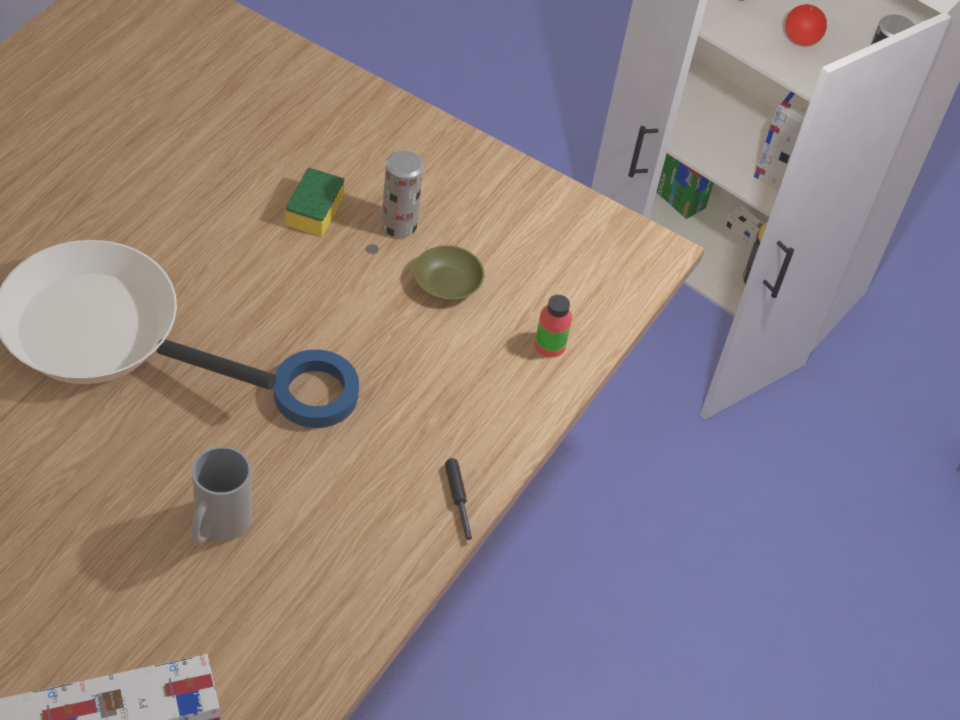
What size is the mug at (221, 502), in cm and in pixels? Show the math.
Real size ~ 12.2 cm
Edge pixels: (221, 446), (221, 541)
Size in the image = 541 - 446 = 95 px
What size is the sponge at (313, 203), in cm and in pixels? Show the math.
Real size ~ 9.5 cm
Edge pixels: (300, 229), (329, 174)
Size in the image = sqrt((329 - 300)**2 + (229 - 174)**2) = 62 px
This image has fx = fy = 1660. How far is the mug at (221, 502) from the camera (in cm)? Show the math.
Depth = focal length * real size / size in the image = 1660 * 12.2 / 95 = 213.2 cm
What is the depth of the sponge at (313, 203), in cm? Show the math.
Depth = focal length * real size / size in the image = 1660 * 9.5 / 62 = 254.4 cm
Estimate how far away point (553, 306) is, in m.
2.256
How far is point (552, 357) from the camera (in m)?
2.321
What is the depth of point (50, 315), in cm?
227.2
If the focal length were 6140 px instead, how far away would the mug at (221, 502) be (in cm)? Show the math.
Depth = focal length * real size / size in the image = 6140 * 12.2 / 95 = 788.5 cm
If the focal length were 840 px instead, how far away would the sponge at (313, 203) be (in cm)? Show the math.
Depth = focal length * real size / size in the image = 840 * 9.5 / 62 = 128.7 cm
